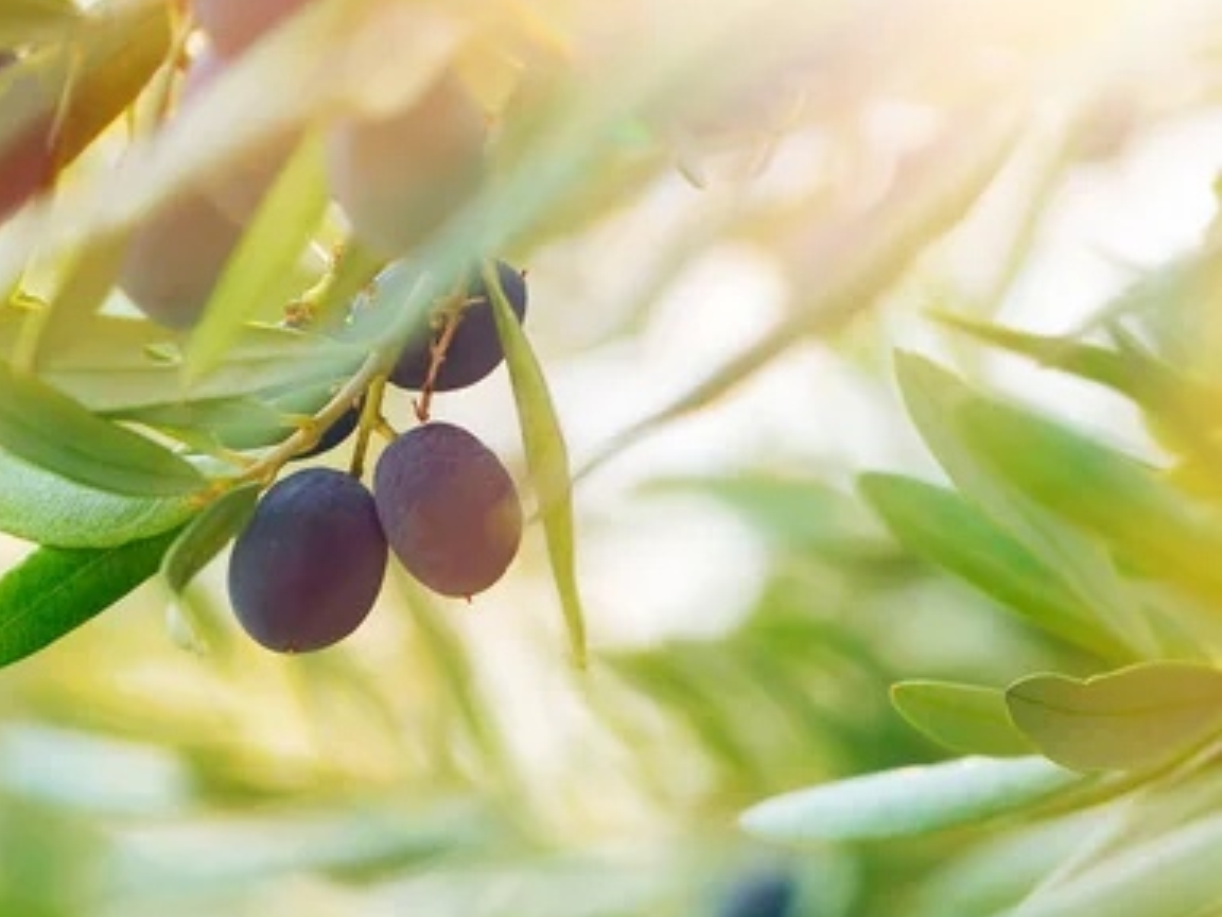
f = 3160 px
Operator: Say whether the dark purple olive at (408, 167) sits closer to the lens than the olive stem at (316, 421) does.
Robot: Yes.
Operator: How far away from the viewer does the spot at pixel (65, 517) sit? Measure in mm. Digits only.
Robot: 389
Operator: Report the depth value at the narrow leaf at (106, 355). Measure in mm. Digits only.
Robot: 363
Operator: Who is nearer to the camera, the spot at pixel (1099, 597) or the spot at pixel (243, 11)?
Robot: spot at pixel (243, 11)
